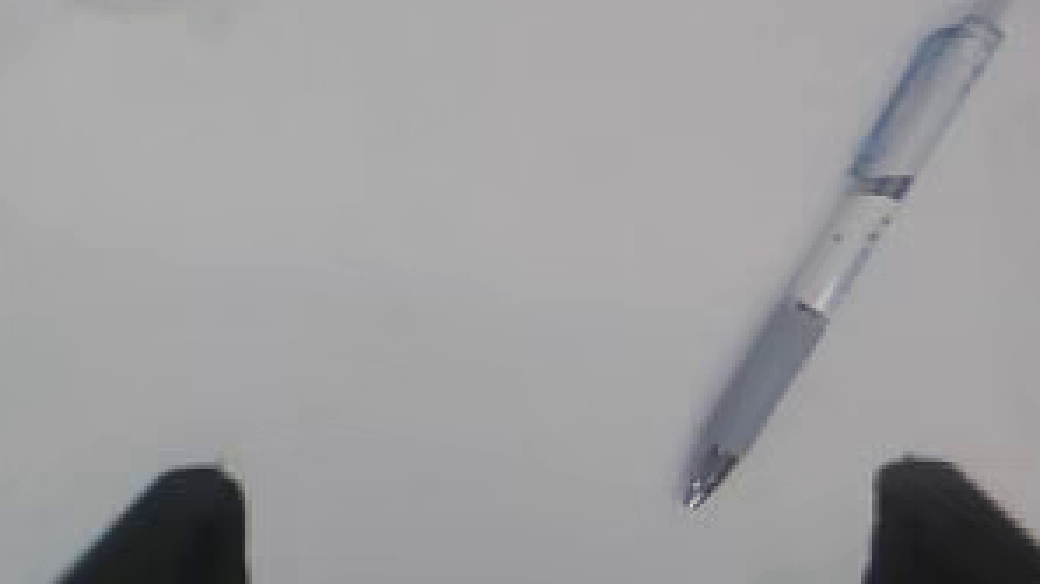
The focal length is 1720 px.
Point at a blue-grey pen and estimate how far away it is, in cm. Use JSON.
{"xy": [954, 54], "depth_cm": 42.1}
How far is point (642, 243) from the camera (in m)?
0.42
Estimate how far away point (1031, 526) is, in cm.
41.9
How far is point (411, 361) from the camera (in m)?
0.42
